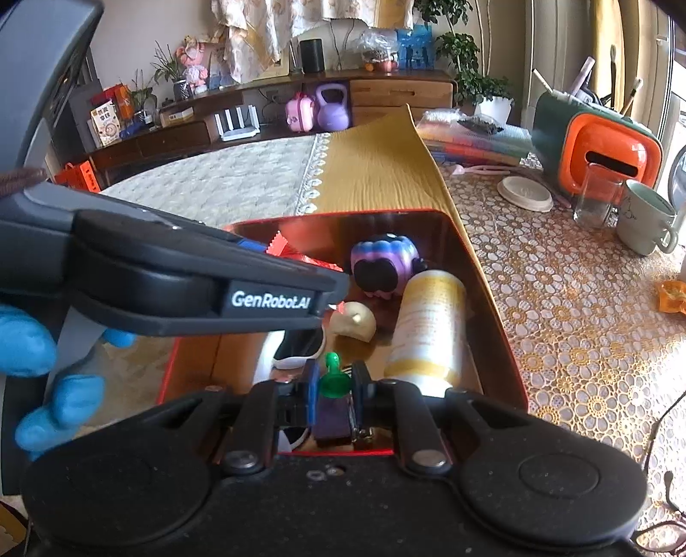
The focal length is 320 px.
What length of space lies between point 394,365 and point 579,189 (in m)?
0.380

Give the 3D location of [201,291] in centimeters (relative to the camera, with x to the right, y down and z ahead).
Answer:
(-3.0, 0.0, 6.6)

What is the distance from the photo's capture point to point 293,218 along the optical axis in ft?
0.796

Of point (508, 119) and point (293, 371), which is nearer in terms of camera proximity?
point (293, 371)

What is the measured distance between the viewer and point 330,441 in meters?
0.166

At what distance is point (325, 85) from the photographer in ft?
4.557

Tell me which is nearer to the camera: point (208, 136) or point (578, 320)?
point (578, 320)

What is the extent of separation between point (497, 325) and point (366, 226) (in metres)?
0.129

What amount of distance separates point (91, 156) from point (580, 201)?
275.5 cm

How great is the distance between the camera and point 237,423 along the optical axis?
2.71 inches

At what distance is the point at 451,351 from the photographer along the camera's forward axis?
0.161 m

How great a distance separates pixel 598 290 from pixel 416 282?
217 millimetres

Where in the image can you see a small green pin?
[331,377]

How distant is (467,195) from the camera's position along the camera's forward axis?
14.83 inches

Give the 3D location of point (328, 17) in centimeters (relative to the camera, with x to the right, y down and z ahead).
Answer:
(-4.4, -141.9, 119.2)

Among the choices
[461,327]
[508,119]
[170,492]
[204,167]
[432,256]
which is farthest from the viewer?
[508,119]

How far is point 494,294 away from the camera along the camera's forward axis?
257mm

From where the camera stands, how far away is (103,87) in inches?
63.56
